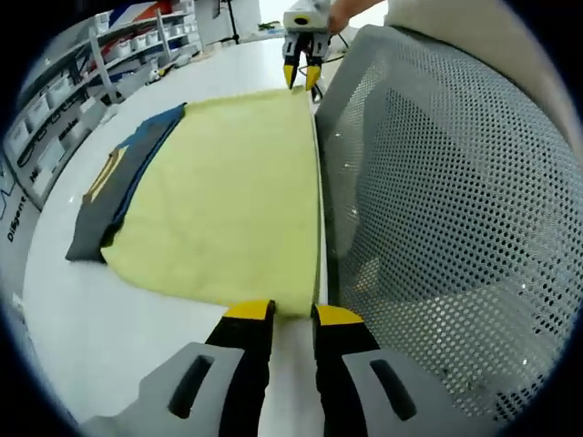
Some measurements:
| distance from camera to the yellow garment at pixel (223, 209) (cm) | 17.2 |
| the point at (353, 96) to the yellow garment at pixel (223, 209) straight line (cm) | 19.0 |
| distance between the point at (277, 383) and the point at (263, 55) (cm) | 93.8 |
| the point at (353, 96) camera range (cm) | 18.4 |
